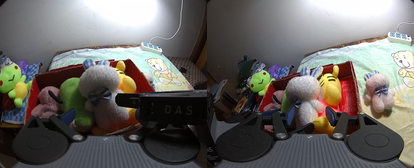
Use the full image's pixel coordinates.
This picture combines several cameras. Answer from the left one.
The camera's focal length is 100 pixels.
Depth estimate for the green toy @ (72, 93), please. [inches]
~7.5 in.

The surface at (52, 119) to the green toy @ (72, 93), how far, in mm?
~110 mm.

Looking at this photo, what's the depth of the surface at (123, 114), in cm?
~15.7 cm.

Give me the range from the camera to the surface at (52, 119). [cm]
~8.2 cm.

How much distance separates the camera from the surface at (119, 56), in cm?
~55.1 cm.

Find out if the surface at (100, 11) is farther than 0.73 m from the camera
No.

